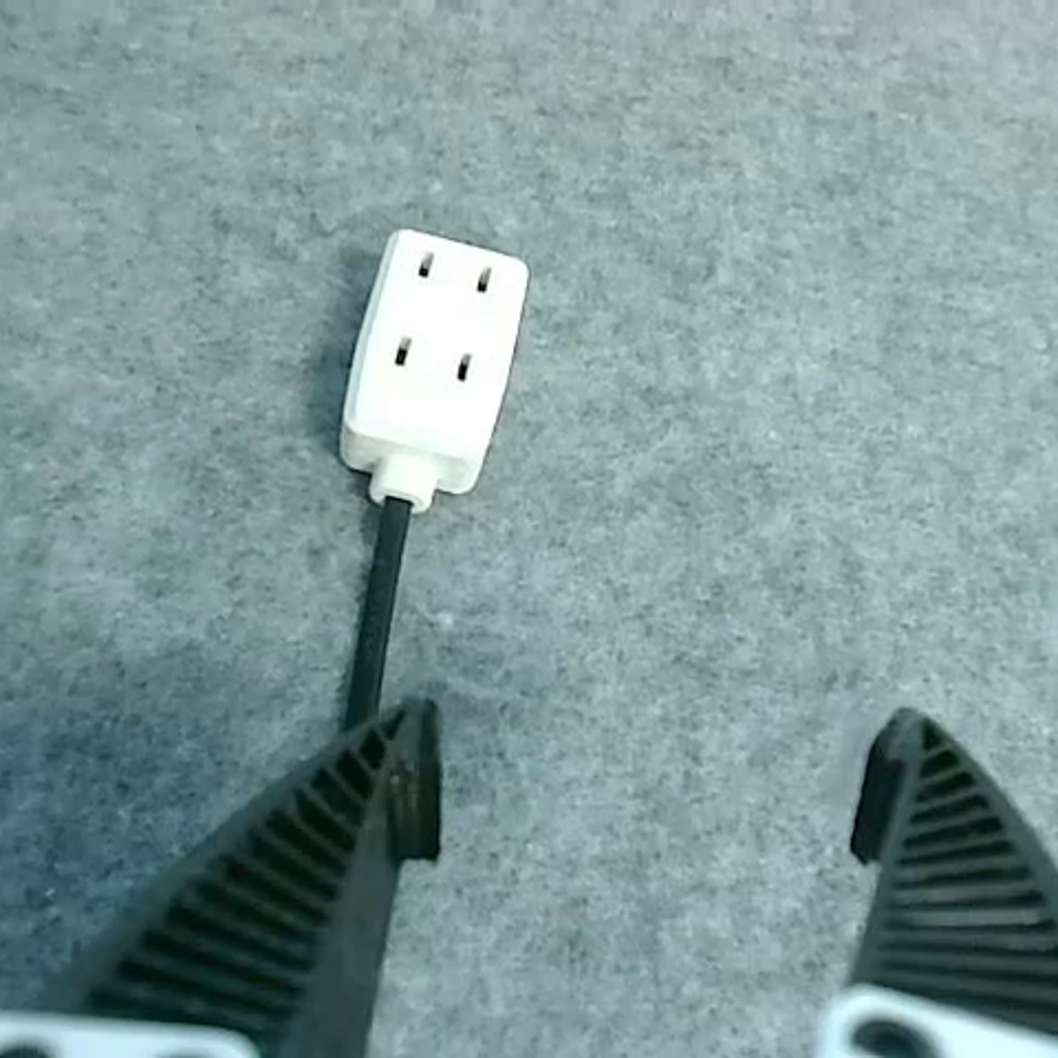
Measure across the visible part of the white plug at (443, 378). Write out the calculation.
Physical size ~ 2.9 cm
Opposite edges: (356, 356), (503, 393)
Size in pixels = sqrt((503 - 356)**2 + (393 - 356)**2) = 152 px
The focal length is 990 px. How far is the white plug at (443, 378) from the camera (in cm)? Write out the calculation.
Distance = focal length * physical size / size in pixels = 990 * 2.9 / 152 = 18.9 cm
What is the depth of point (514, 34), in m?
0.274
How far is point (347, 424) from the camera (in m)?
0.186
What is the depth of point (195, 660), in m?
0.175
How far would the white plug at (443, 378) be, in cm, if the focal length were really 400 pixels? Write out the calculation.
Distance = focal length * physical size / size in pixels = 400 * 2.9 / 152 = 7.6 cm
